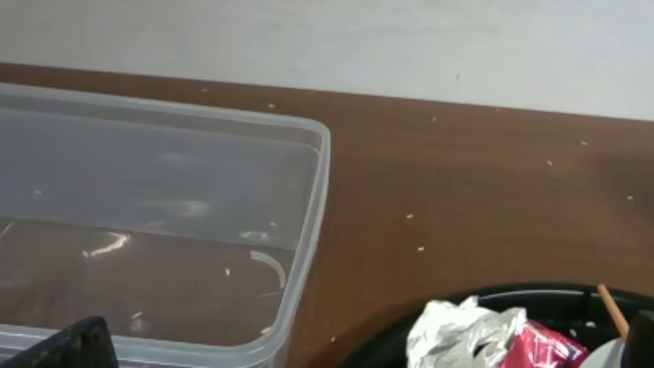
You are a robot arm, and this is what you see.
Sideways adjustment for the wrapper near <494, 359> (millimeters)? No need to be exact. Say it as you would aloud. Answer: right: sixty-four millimetres
Sideways distance, fingertips to the tub near <97, 239> (millimeters)? No need to be exact. Say it as you would aloud. Answer: left: one hundred ninety-two millimetres
Depth estimate for the wrapper near <494, 359>, please. I need it in millimeters. No need to be exact. Say it as you would aloud. Answer: two hundred seventy-six millimetres
The wrapper near <494, 359>: how far above or below the gripper axis, as the wrist camera sees it (millimeters)? No need to be exact. Say it as you would aloud. Answer: down: one hundred forty-five millimetres
Tell me whether the jaws would still fall short of the tub near <97, 239> once pushed 600 millimetres along their axis. (Y/N) Answer: N
